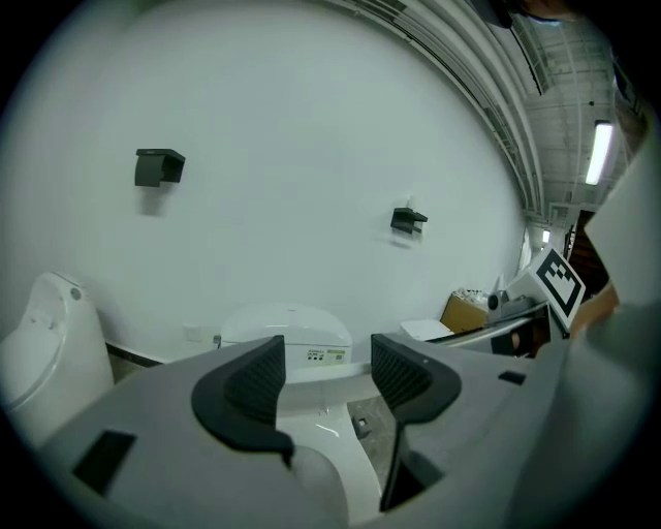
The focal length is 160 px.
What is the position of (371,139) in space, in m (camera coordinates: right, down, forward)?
(0.203, -0.590, 0.631)

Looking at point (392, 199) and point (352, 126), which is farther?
point (392, 199)

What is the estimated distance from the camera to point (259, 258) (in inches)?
23.76

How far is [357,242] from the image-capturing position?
0.732 meters

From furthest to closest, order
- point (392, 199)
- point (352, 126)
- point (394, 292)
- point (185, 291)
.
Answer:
1. point (394, 292)
2. point (392, 199)
3. point (352, 126)
4. point (185, 291)

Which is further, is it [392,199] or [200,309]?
[392,199]

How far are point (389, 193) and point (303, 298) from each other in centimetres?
67.3

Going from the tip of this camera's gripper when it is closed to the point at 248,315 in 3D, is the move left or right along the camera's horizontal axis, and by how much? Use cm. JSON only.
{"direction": "left", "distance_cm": 23.6}

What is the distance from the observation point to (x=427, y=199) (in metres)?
0.825

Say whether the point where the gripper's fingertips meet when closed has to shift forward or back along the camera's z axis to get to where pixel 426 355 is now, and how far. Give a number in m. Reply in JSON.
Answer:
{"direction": "back", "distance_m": 0.054}

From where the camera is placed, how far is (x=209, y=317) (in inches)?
22.76

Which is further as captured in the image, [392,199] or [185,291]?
[392,199]

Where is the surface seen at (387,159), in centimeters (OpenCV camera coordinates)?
(29.7, -51.8, 68.3)

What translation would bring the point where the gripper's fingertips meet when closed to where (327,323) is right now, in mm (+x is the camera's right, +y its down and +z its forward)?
(-13, 140, 350)

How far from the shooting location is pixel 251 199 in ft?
1.775

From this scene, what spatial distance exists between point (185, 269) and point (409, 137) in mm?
1296

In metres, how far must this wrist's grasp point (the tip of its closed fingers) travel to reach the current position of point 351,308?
0.735

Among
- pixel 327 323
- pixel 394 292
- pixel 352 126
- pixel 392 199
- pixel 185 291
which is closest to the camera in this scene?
pixel 327 323

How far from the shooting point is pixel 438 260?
0.978 m

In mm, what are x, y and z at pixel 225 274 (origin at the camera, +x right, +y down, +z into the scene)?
(-425, 53, 570)

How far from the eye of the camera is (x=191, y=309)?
21.42 inches

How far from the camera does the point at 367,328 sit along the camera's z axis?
34.73 inches

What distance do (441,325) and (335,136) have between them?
128.5 centimetres

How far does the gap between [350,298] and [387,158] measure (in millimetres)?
747

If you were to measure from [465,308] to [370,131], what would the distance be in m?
1.439

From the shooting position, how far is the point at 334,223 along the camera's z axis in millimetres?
673

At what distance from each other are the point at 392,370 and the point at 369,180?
2.524 ft
